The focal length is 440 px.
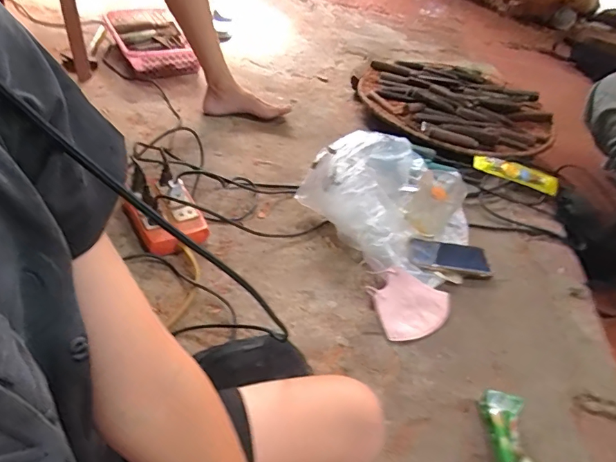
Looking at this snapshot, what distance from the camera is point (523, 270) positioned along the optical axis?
2.569ft

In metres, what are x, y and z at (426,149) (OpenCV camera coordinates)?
(0.259, -0.179, 0.985)

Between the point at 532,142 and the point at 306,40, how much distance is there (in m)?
0.806

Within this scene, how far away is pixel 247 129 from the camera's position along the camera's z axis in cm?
105.7

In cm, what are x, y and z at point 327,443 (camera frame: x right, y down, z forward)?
(1.7, 19.7, 40.8)

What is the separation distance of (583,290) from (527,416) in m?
0.289

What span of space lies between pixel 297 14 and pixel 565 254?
131.2 cm

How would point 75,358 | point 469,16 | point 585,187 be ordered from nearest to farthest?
1. point 75,358
2. point 585,187
3. point 469,16

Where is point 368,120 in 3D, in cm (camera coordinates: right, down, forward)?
(15.9, -29.0, 116.5)

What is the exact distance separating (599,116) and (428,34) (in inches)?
36.62

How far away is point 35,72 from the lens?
0.610 ft

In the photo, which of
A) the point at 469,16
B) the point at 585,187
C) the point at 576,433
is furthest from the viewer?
the point at 469,16

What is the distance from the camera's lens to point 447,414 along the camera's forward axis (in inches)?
23.61

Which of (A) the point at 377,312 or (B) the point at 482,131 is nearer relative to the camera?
(A) the point at 377,312

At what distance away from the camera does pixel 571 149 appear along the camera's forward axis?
4.296 ft

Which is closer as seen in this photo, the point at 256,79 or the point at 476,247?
the point at 476,247

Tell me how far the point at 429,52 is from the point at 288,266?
1186 millimetres

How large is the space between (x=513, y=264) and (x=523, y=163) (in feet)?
1.011

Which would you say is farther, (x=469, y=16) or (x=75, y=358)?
(x=469, y=16)

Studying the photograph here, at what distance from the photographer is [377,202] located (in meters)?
0.781

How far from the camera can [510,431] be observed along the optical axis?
1.808ft

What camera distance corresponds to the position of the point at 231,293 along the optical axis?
2.269ft

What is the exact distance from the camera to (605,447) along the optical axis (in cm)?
57.8
